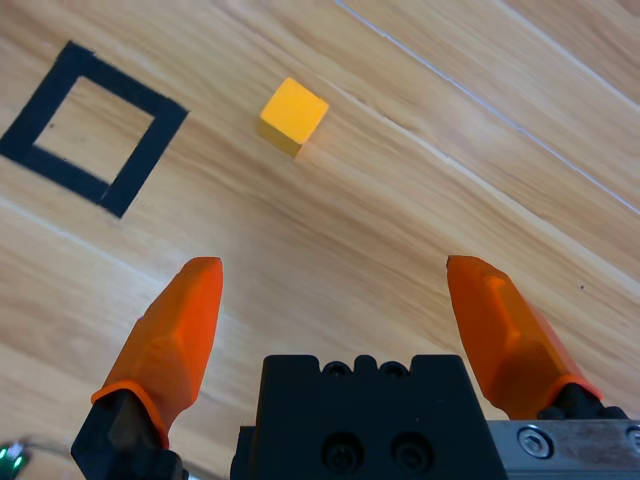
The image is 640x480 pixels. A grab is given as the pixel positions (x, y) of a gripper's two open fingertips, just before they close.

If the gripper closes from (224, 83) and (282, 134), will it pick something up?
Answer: No

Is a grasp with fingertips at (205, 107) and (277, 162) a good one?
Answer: No

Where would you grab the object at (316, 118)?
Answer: [[258, 103], [320, 145]]

